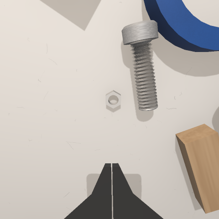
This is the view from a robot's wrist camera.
* **farther item, the bolt at 143,60 vs the nut at 114,104:** the nut
* **the bolt at 143,60 to the nut at 114,104 straight line:** 4cm
* **the surface at 45,78 distance from viewpoint:** 13cm
